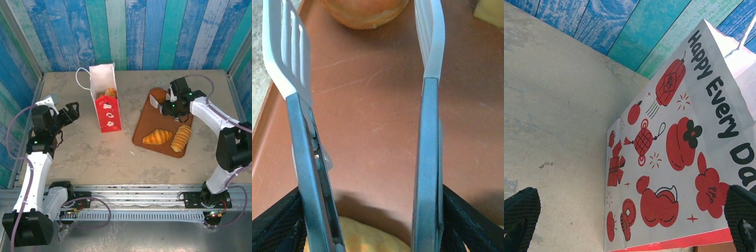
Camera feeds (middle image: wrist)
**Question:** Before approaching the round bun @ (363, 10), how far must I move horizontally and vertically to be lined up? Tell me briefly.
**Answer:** Just 0.3 in left and 3.1 in up.

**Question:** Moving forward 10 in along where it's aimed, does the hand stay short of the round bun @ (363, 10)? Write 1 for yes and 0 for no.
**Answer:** 0

